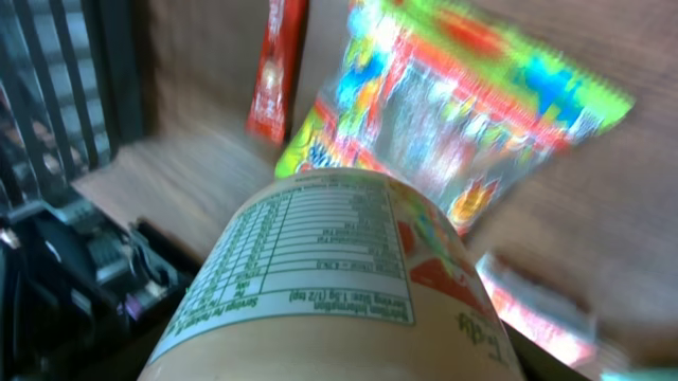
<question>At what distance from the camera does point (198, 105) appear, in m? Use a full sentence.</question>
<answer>The estimated depth of point (198, 105) from the camera is 0.311 m.</answer>
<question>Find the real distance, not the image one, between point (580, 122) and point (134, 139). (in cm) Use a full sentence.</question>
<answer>Point (580, 122) and point (134, 139) sit about 39.2 cm from each other.</answer>
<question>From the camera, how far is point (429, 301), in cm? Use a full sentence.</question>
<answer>The z-distance from the camera to point (429, 301) is 6.1 cm.</answer>
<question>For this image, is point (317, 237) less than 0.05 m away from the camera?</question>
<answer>No</answer>
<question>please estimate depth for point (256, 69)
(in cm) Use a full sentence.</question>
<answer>The distance between the lens and point (256, 69) is 25.9 cm.</answer>
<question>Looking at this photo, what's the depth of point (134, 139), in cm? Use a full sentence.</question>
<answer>The distance between the lens and point (134, 139) is 36.8 cm.</answer>
